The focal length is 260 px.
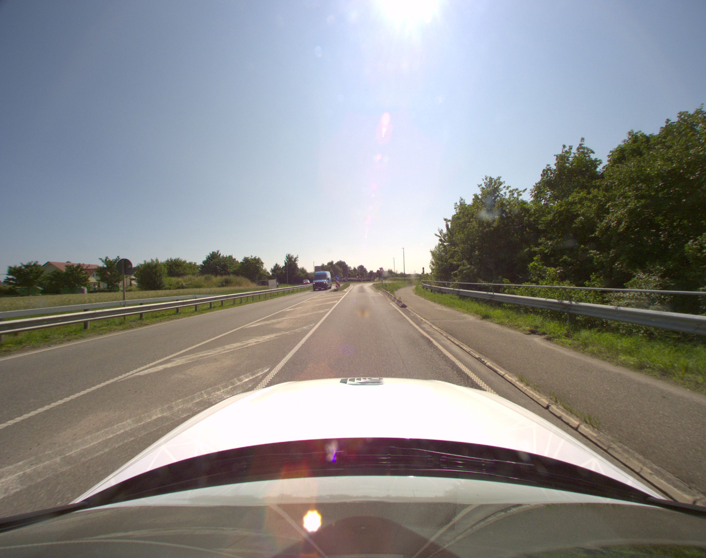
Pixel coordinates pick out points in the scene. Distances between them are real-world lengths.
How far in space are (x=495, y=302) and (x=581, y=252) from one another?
3314 mm

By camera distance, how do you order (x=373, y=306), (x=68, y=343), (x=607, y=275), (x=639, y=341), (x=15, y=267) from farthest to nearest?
(x=15, y=267) → (x=373, y=306) → (x=607, y=275) → (x=68, y=343) → (x=639, y=341)

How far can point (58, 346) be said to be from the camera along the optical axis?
658 centimetres

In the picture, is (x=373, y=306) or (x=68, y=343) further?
(x=373, y=306)

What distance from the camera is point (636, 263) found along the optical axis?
6668 millimetres

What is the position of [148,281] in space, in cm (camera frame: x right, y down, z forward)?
(-4440, 82, 5607)

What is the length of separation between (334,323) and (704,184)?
9249mm

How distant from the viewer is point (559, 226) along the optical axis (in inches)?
399

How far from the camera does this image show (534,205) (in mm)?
12722

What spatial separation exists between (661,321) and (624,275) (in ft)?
11.2

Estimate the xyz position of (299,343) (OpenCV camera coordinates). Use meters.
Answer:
(-1.39, 1.54, 6.29)

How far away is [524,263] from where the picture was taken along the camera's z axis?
507 inches

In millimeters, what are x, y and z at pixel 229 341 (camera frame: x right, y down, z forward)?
(-3146, 1562, 6487)

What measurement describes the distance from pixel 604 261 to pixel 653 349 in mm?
4036

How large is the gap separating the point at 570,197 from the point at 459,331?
744cm

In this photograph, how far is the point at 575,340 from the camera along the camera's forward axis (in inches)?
220

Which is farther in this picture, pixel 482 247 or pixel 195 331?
pixel 482 247

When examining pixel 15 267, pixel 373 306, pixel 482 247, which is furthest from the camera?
pixel 15 267

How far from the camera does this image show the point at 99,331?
26.2 feet

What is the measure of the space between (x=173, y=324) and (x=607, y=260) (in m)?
14.1

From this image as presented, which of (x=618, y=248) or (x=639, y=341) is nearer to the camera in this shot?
(x=639, y=341)

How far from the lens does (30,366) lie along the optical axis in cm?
484

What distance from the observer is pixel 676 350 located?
4.39 m
